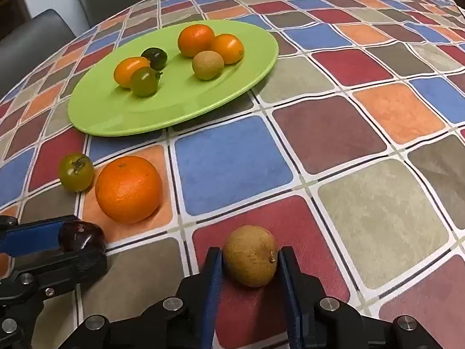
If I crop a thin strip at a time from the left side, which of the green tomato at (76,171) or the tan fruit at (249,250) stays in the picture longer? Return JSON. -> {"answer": "the tan fruit"}
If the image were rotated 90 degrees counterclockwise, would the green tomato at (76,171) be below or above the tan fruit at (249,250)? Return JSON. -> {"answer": "below"}
